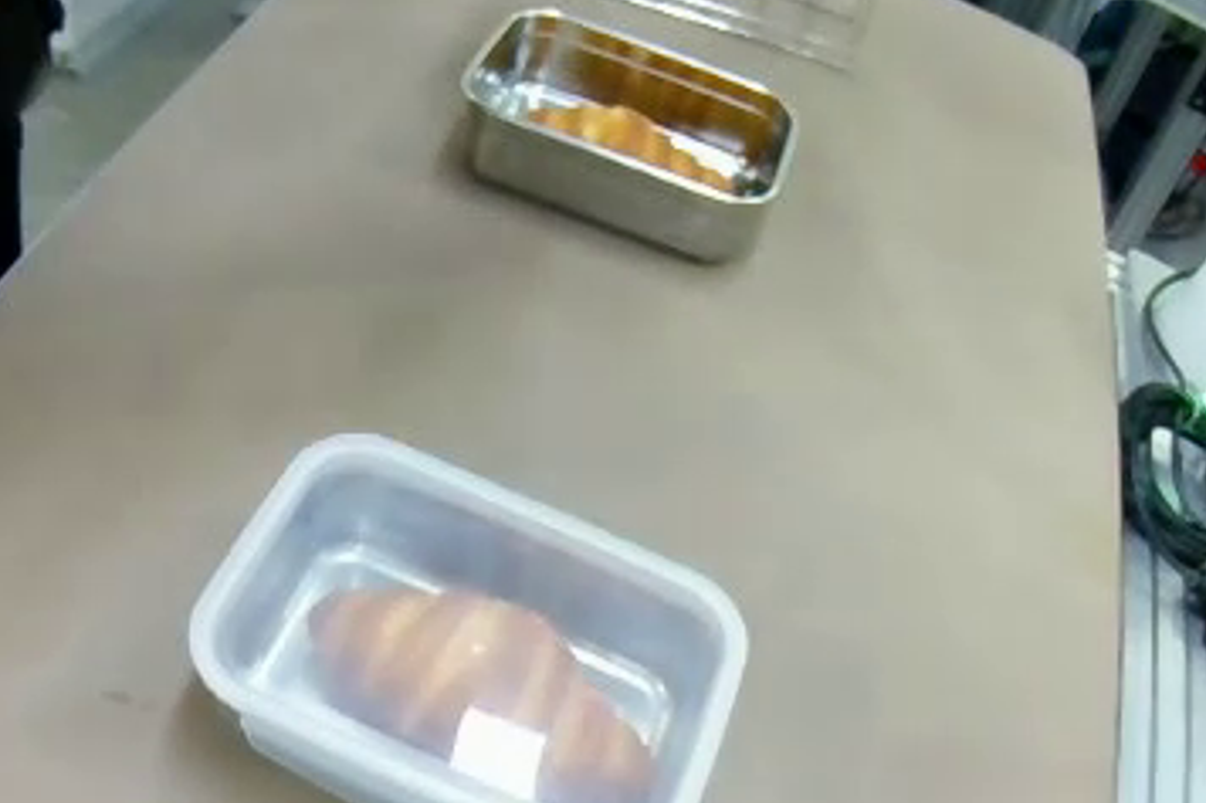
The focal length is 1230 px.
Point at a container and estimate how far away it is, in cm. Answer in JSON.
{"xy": [367, 523], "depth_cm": 50.8}
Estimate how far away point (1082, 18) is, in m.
1.649
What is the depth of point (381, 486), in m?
0.491
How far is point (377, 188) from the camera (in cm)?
66.7
